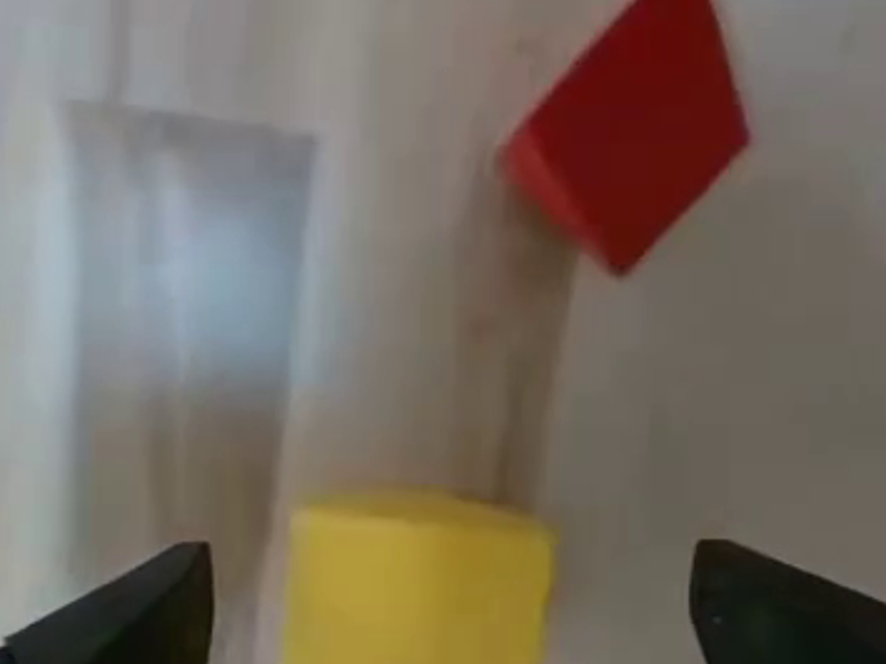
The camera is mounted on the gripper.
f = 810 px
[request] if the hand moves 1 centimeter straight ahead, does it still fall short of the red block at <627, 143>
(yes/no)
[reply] Yes.
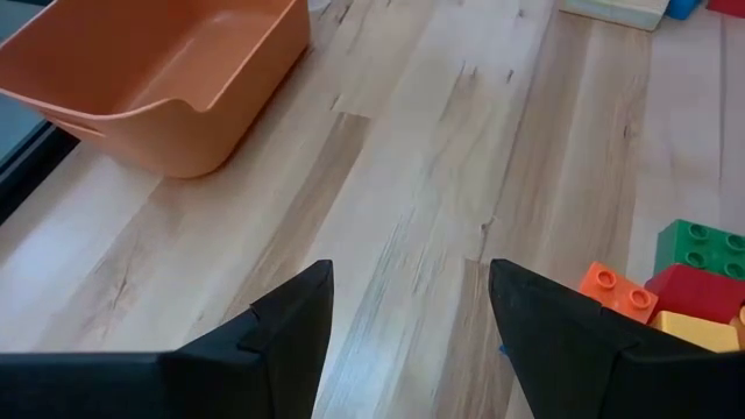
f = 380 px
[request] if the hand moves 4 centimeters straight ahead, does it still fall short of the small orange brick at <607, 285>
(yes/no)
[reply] Yes.
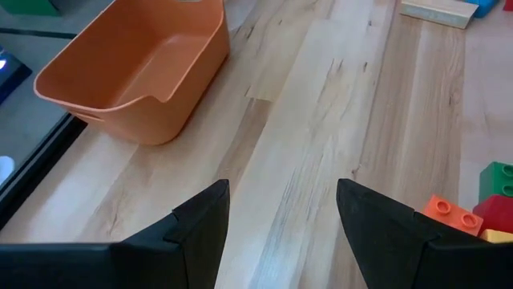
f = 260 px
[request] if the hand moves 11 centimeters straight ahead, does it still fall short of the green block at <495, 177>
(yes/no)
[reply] No.
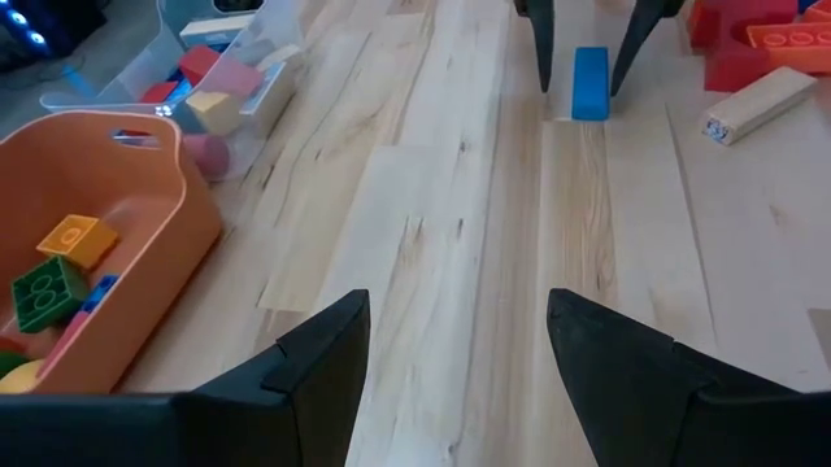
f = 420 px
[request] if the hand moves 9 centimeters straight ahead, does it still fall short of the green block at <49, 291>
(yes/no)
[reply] Yes.
